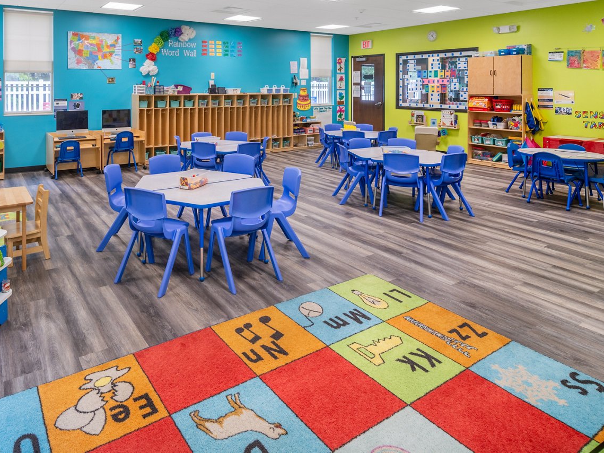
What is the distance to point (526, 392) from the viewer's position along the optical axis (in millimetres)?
2520

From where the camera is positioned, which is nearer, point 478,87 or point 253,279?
point 253,279

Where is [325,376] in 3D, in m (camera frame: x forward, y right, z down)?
(2.64, 0.13, 0.85)

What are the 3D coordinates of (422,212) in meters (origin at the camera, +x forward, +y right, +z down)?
(5.95, 1.53, -0.18)

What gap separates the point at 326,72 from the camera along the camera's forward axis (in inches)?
507

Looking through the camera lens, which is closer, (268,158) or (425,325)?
(425,325)

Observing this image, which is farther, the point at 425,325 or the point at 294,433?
the point at 425,325

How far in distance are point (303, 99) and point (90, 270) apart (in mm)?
9321

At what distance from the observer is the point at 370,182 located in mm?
6618

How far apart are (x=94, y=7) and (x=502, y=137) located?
827 cm

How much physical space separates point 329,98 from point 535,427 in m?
11.8

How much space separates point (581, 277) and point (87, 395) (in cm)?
397

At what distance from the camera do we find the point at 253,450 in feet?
6.87

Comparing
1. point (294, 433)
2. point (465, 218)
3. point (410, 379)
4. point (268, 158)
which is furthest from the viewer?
point (268, 158)

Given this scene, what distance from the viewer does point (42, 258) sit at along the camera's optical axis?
14.6 ft

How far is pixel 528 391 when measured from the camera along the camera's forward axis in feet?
8.31

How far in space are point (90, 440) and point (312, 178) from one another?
268 inches

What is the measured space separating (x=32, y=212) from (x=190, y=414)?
490cm

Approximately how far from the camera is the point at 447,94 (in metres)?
10.7

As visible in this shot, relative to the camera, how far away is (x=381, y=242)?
200 inches

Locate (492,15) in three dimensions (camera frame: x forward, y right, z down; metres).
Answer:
(9.57, 3.87, -4.29)

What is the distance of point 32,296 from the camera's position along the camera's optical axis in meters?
3.62

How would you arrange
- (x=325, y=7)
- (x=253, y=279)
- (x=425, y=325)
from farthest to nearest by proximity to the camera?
(x=325, y=7)
(x=253, y=279)
(x=425, y=325)
